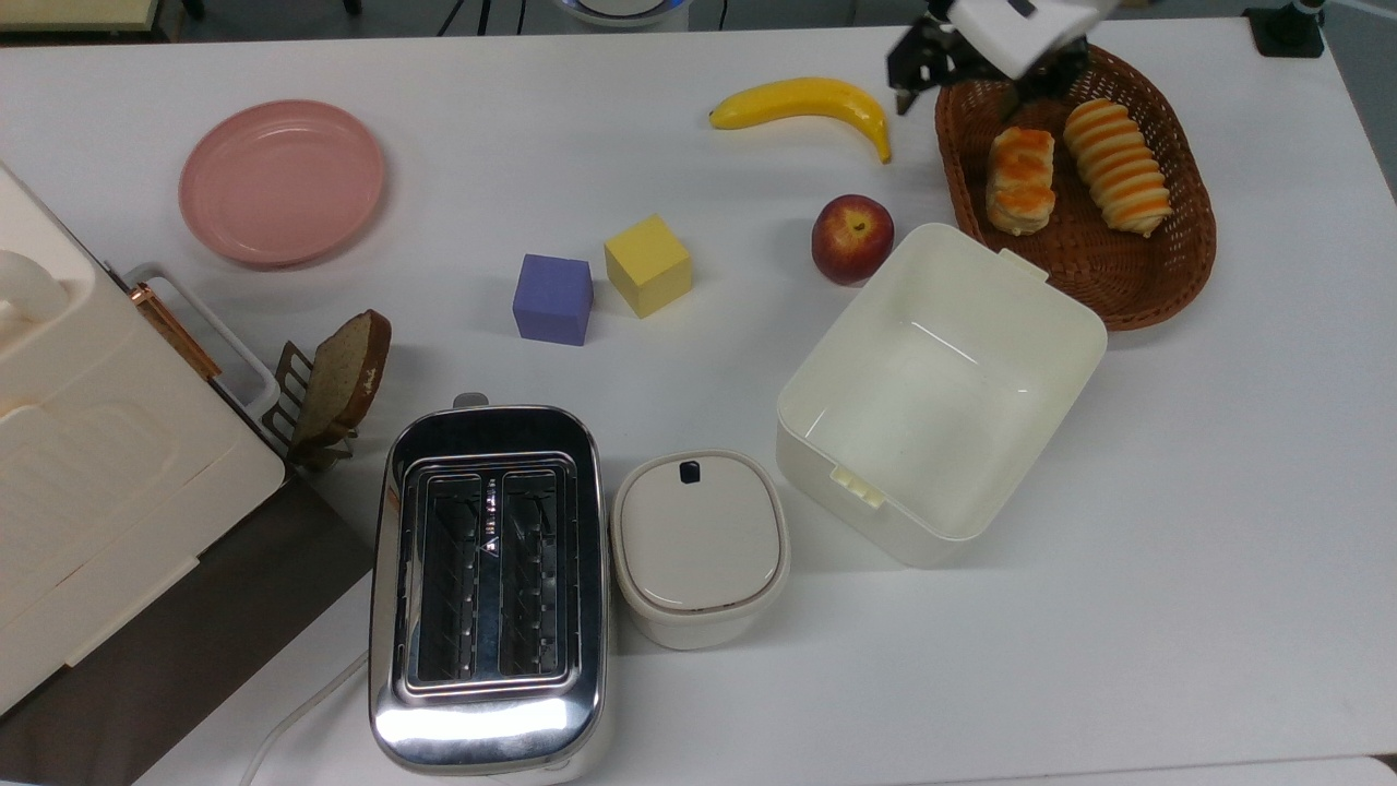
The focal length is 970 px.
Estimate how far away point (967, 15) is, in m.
0.639
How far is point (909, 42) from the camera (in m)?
0.756
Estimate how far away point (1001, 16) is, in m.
0.633
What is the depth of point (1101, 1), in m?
0.632
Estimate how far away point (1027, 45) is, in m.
0.633
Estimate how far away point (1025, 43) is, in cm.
63.3
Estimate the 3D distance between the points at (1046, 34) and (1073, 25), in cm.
2.1
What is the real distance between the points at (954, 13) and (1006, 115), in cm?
21.2
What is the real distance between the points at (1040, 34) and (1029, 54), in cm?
1.4
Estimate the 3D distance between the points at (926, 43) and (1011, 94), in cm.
13.5
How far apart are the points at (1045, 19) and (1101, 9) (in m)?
0.043
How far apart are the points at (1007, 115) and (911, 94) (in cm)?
9.6
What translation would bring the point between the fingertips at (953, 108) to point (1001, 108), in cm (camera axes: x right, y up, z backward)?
4.3, 0.2, -0.6
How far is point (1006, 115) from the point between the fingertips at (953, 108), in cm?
4.5
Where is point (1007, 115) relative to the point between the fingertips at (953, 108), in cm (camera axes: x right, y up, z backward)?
4.5, -0.8, 0.7
